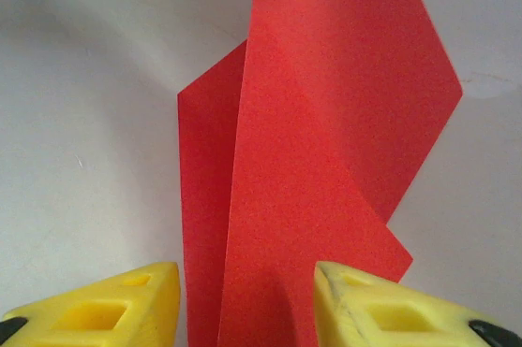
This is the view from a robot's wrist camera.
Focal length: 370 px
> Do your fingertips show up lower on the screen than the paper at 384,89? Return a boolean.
True.
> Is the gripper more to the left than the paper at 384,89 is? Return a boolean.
true
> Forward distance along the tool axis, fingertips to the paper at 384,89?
8.2 centimeters in the pointing direction.
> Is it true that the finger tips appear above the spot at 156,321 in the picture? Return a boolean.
True.
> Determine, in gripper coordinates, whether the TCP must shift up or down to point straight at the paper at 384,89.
It's up.
